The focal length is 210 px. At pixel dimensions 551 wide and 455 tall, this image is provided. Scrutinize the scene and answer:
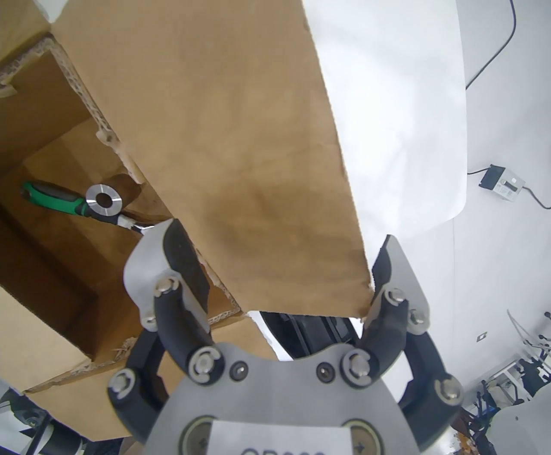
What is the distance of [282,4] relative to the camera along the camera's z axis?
0.06m

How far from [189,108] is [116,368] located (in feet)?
0.83

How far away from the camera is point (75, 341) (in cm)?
23.5

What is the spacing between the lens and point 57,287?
0.946 feet

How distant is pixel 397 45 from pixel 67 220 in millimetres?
516

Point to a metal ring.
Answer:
(92, 200)

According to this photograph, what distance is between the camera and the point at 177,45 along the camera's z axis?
8.0cm

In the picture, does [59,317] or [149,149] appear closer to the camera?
[149,149]

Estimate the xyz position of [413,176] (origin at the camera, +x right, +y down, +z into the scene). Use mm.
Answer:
(225, -87, 344)

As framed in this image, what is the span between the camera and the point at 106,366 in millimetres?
199

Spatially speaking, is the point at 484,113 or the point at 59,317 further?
the point at 484,113

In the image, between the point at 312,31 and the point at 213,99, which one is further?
the point at 312,31

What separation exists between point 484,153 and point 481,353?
240.7cm

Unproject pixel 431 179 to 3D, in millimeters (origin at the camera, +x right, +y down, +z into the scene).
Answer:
(264, -84, 352)

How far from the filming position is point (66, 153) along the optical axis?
244 mm

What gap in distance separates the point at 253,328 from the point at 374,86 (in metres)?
0.34

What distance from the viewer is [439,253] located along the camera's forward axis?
4.255ft

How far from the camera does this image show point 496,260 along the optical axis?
4.734 ft
